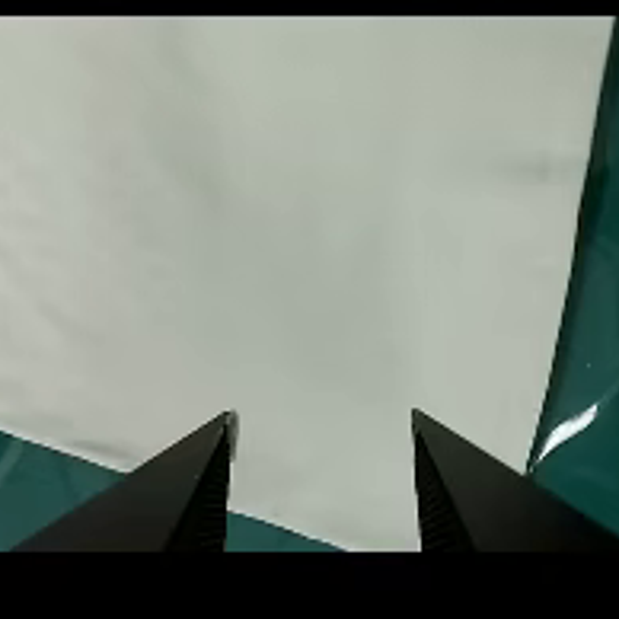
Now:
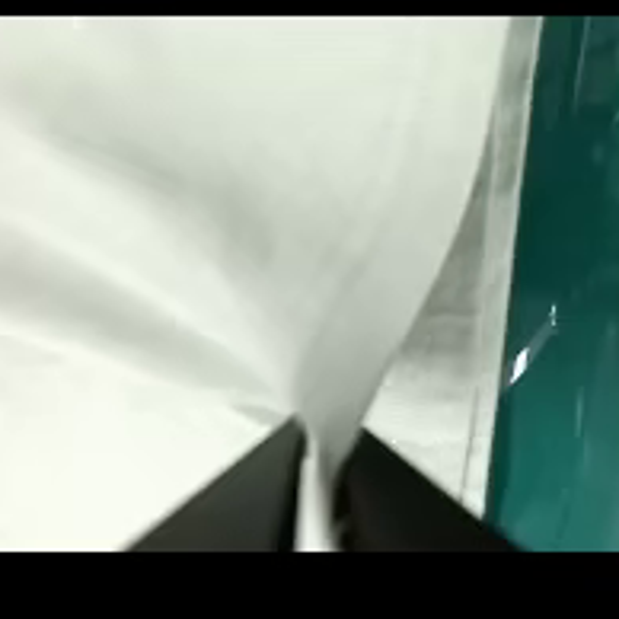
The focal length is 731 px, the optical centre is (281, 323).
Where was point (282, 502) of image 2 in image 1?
on the gripper
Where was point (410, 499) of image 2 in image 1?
on the gripper
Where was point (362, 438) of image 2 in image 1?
on the gripper
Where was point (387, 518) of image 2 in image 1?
on the gripper
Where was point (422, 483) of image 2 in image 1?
on the gripper
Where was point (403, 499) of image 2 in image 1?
on the gripper
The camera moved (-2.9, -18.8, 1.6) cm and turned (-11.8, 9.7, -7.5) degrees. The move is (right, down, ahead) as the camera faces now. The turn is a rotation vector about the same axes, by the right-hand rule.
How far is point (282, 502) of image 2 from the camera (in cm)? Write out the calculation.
Same point in image 1: it moves with the camera, so can't triangulate
Depth by eye ≈ 12.1 cm
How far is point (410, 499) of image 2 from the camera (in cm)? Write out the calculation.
Same point in image 1: it moves with the camera, so can't triangulate
Depth by eye ≈ 12.2 cm
